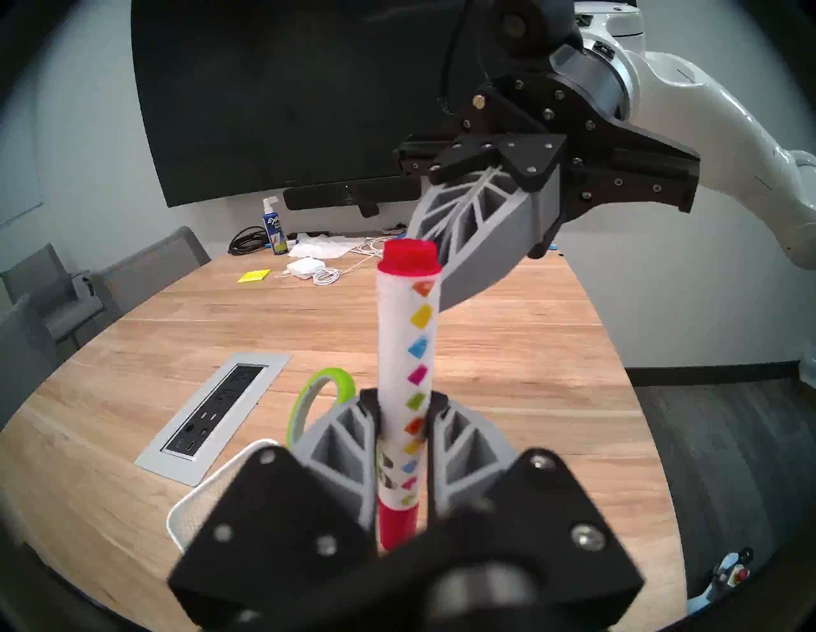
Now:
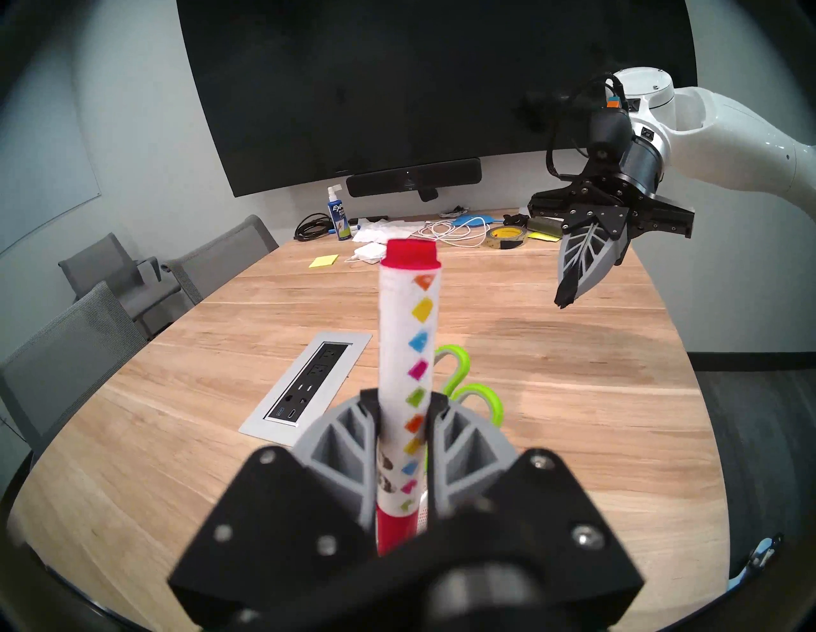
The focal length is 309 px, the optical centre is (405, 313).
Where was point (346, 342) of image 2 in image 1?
[262, 364]
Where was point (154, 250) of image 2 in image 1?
[89, 263]
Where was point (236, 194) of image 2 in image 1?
[170, 204]
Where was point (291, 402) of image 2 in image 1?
[191, 433]
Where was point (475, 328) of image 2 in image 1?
hidden
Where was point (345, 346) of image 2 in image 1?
[259, 368]
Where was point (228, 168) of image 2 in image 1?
[163, 177]
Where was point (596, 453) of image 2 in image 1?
hidden
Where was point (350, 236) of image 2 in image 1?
[286, 251]
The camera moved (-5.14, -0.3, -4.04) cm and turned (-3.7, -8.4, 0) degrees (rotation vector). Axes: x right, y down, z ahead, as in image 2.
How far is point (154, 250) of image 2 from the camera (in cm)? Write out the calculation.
Same point in image 1: (89, 263)
Lens distortion: too large to triangulate
Depth by eye ≈ 183.1 cm
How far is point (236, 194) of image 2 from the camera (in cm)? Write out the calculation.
Same point in image 1: (170, 204)
Lens distortion: too large to triangulate
Depth by eye ≈ 124.8 cm
